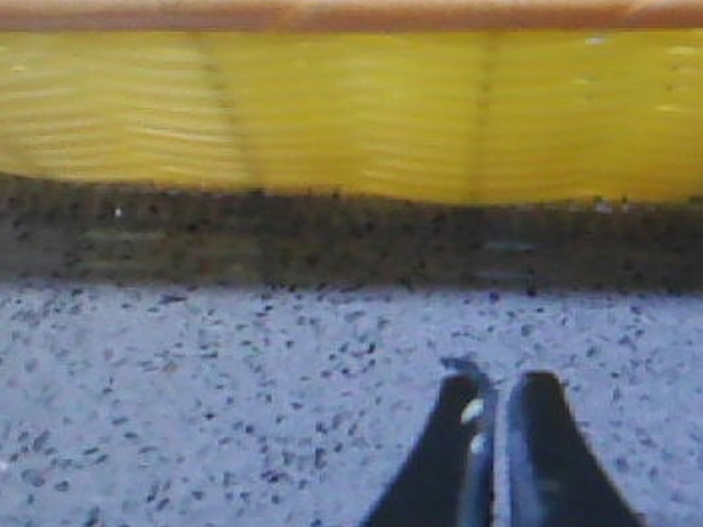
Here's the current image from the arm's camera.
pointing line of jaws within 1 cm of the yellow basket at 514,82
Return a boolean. False
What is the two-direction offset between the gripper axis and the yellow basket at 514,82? Right: 0.1 in, then up: 1.2 in
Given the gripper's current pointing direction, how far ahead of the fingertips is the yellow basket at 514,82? About 1.9 in
